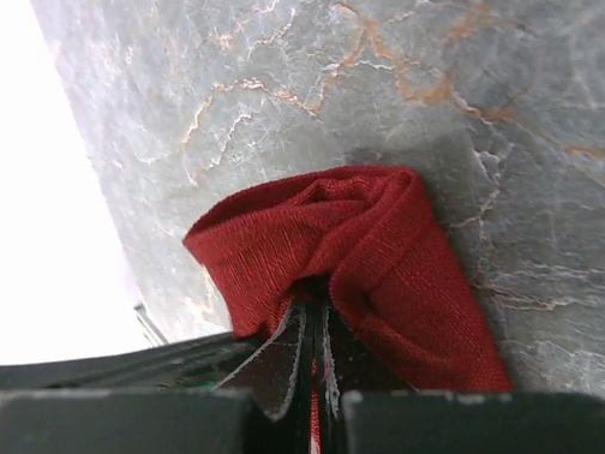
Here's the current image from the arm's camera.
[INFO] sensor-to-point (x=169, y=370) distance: 5 inches
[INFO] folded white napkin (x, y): Not in frame
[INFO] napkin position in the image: (x=348, y=238)
